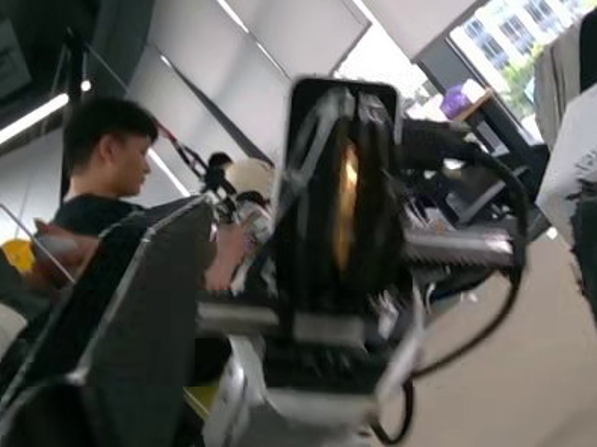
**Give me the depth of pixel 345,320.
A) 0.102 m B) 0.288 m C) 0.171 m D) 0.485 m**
C

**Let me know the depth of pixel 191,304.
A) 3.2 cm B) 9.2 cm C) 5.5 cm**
B

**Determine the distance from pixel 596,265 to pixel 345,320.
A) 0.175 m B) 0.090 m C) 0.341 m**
B

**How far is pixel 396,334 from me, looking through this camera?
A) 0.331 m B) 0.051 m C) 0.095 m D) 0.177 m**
D

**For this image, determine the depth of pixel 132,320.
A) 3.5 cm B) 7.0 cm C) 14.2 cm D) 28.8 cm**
B

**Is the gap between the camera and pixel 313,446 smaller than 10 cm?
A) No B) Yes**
A

